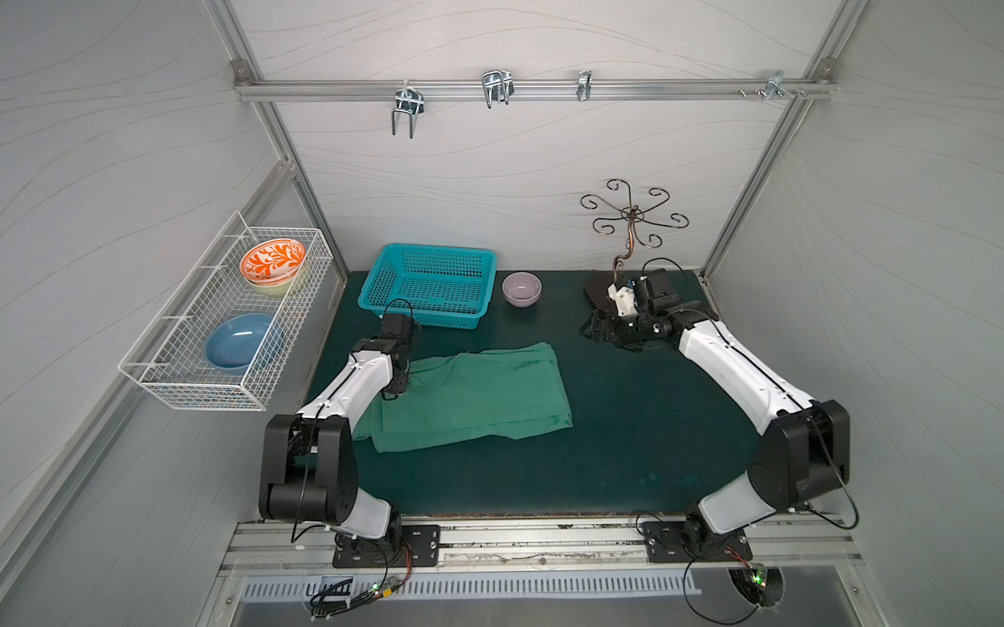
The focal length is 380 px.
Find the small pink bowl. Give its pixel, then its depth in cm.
(521, 289), 114.5 cm
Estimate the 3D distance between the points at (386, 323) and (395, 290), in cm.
46.1
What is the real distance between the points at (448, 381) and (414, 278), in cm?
41.0
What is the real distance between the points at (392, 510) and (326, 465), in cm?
27.8
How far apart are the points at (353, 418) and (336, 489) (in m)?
0.096
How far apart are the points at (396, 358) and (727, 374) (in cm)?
51.3
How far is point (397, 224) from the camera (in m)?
1.109
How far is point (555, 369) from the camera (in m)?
0.989
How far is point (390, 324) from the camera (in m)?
0.736
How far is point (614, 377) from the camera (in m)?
0.988
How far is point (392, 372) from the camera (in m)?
0.641
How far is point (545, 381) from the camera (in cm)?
95.5
